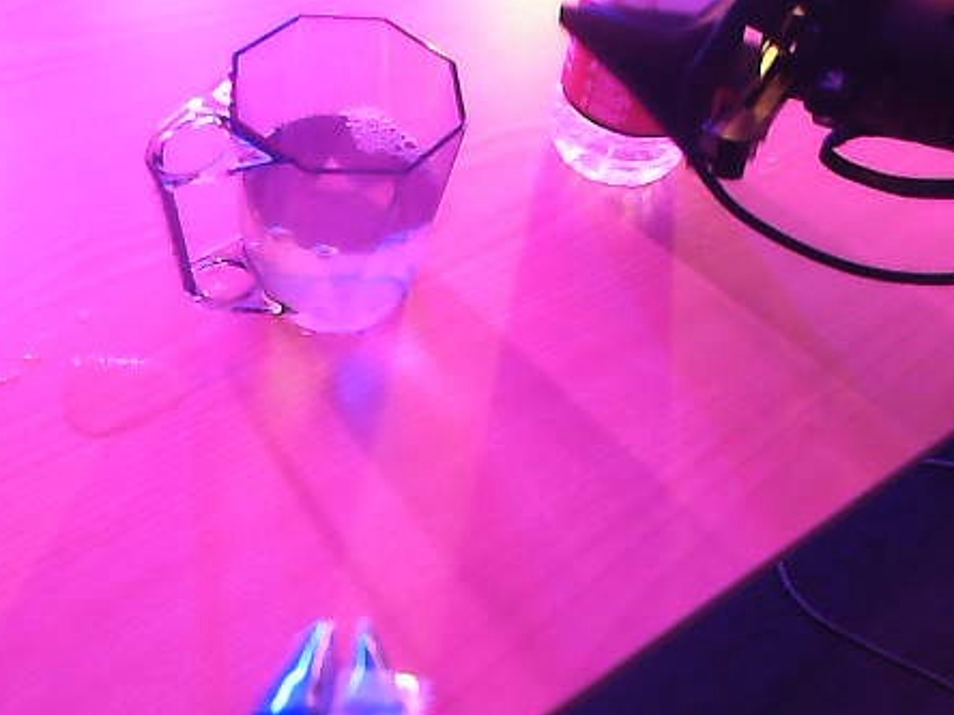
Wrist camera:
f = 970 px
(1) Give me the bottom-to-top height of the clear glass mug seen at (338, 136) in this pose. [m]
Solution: 0.104 m.
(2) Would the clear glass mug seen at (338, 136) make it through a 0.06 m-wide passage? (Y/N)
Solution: N.
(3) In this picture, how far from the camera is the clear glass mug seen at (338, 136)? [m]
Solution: 0.376 m.
